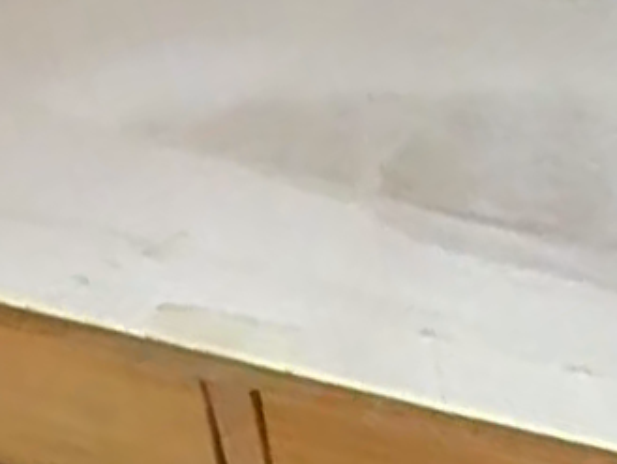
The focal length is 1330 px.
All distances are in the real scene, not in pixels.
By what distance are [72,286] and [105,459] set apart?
9.8cm

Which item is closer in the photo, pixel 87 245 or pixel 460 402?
pixel 460 402

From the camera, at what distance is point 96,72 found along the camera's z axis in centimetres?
49.8

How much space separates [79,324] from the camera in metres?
0.430

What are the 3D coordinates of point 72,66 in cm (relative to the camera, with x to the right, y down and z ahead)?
(-8.9, -6.2, 50.3)

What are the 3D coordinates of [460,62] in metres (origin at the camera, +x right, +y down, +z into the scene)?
(0.056, -0.062, 0.494)

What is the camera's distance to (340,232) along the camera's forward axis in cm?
44.0

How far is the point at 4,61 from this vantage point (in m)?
0.507

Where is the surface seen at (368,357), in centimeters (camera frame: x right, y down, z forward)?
(1.9, 3.9, 41.0)

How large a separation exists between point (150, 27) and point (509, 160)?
0.487 ft

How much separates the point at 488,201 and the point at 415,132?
0.133 feet

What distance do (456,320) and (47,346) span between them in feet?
0.451

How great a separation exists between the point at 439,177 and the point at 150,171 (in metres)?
0.100

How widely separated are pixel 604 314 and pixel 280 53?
0.524 ft

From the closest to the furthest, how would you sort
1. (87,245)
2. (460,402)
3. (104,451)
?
(460,402) < (87,245) < (104,451)

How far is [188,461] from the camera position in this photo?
1.595ft

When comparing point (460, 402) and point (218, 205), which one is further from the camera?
point (218, 205)

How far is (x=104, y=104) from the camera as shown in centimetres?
48.7

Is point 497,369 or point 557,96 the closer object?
point 497,369

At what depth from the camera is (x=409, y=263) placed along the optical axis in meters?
0.432

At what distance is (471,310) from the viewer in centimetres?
42.0

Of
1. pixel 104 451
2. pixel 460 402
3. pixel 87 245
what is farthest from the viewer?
pixel 104 451

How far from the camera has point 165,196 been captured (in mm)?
454
